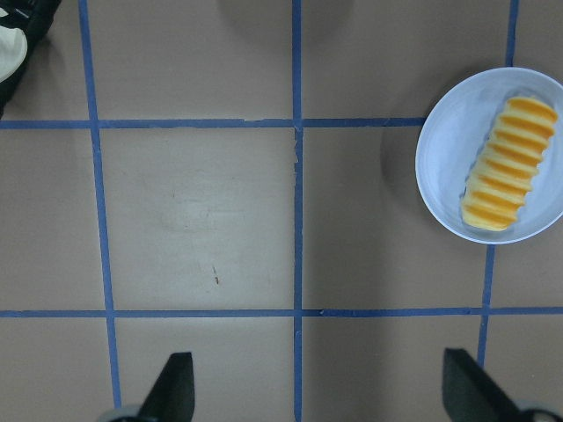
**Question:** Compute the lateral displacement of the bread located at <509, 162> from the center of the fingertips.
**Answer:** right 235 millimeters

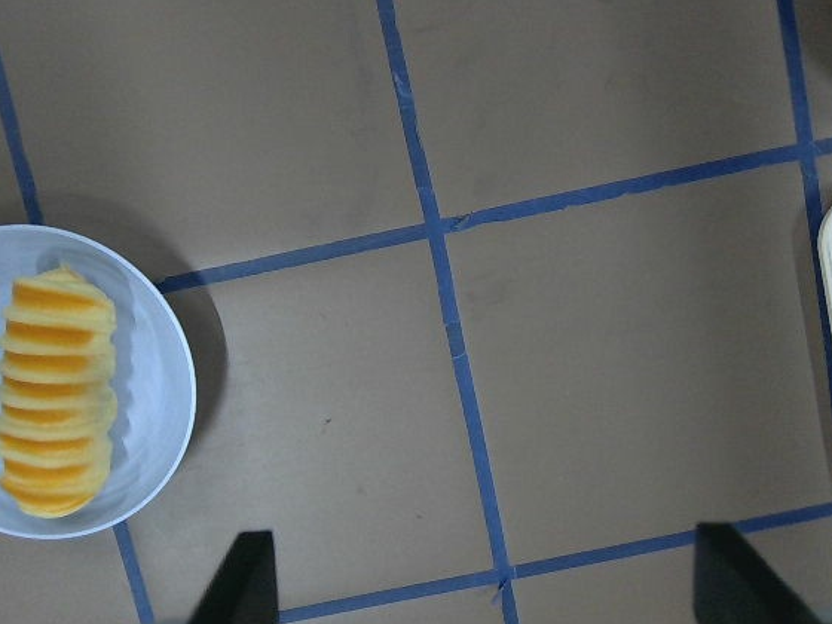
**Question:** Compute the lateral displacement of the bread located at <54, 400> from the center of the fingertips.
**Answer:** left 235 millimeters

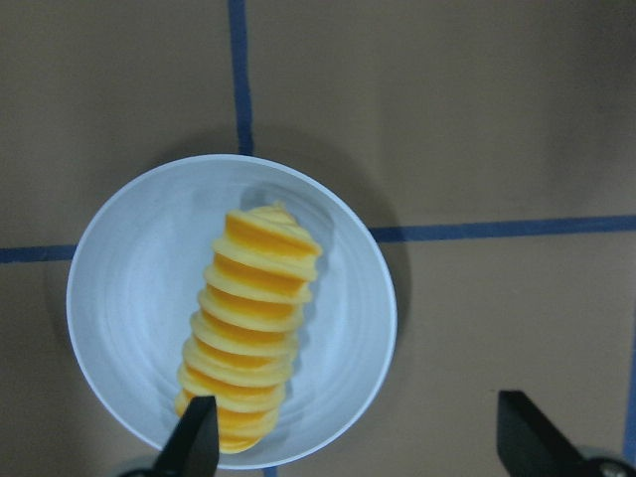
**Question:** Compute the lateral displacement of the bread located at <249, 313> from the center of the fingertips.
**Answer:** left 51 millimeters

